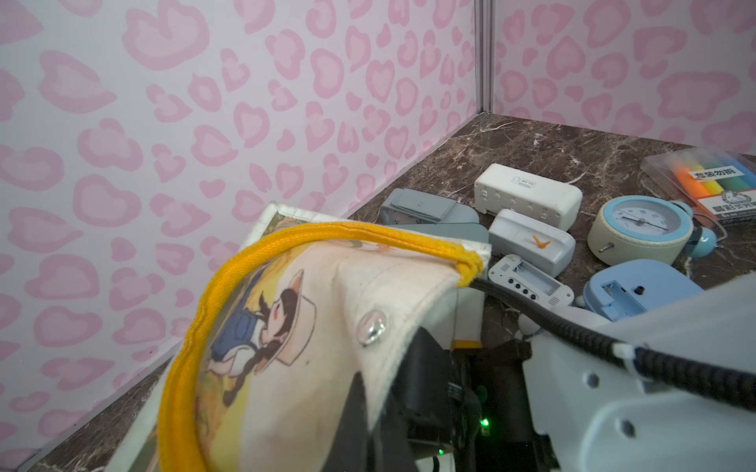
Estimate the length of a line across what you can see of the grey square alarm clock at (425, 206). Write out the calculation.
Physical size ≈ 12.7 cm
Edge pixels: (381, 206), (468, 206)
Size in the image = 468 - 381 = 87 px
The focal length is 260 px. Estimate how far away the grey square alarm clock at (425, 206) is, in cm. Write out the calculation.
Depth = focal length · physical size / size in the image = 260 · 12.7 / 87 = 38.0 cm
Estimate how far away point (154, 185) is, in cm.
39.6
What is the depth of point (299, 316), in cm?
12.6
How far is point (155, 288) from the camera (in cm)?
45.2
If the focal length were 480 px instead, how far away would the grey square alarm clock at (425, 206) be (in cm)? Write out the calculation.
Depth = focal length · physical size / size in the image = 480 · 12.7 / 87 = 70.1 cm
